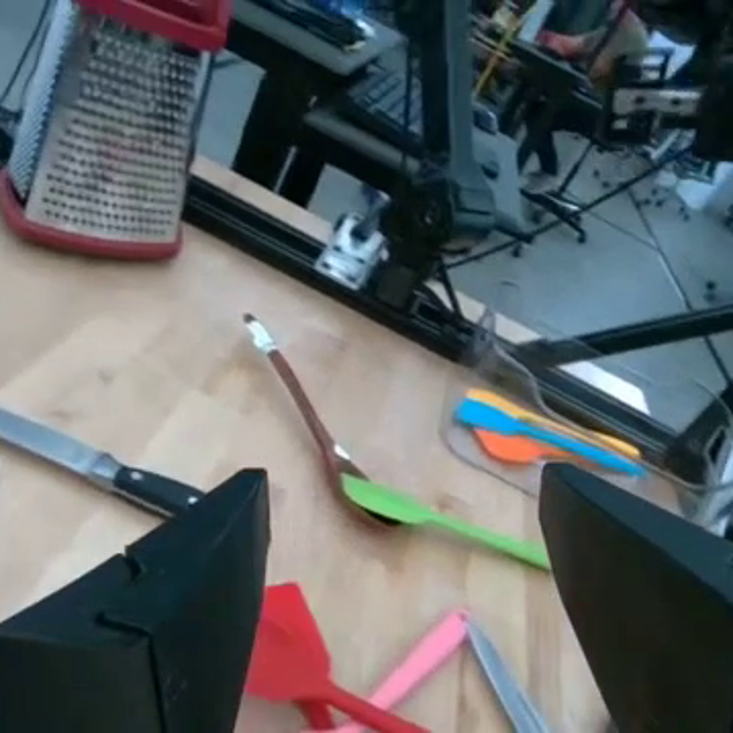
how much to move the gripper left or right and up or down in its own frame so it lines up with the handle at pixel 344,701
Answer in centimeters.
left: 0.8 centimeters, down: 20.6 centimeters
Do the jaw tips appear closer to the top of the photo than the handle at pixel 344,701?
yes
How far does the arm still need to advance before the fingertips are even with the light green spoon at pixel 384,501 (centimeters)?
30.0 centimeters
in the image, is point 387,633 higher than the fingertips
no
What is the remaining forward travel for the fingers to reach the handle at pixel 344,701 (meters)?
0.151 meters
